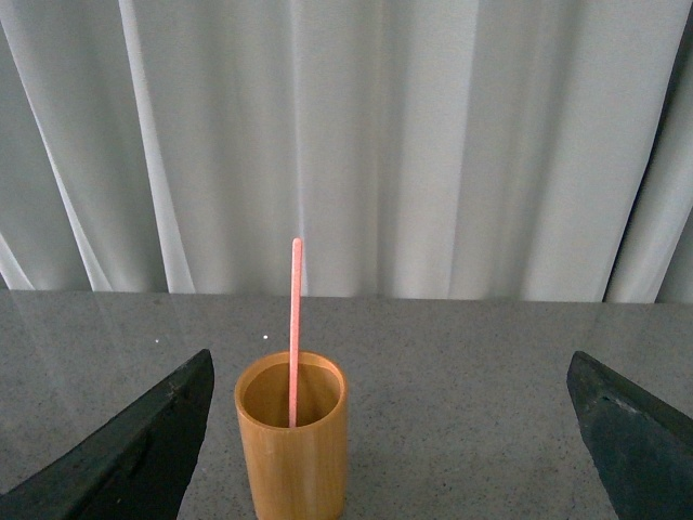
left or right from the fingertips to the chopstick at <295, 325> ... left
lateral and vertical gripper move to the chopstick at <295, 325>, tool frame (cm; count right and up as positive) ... -4.9, -13.9
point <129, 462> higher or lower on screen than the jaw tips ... lower
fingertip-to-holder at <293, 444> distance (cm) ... 21.4
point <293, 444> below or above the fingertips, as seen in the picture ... below
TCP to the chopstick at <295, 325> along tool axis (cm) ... 19.1
